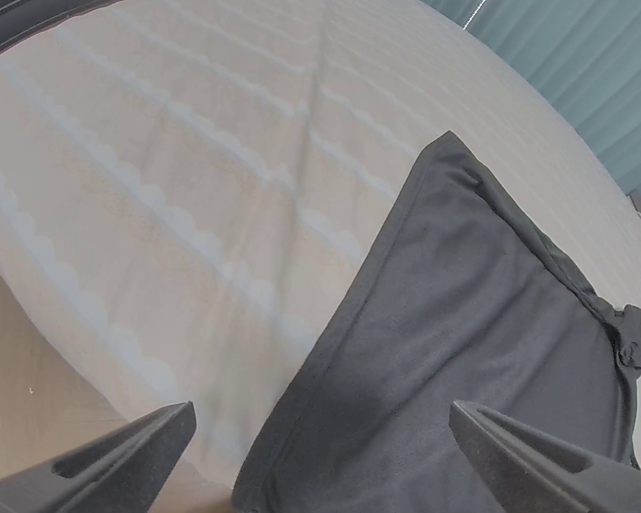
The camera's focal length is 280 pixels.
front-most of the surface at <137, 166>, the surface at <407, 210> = The surface at <137, 166>.
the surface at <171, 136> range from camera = 0.193m.
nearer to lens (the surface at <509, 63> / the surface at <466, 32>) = The surface at <466, 32>.
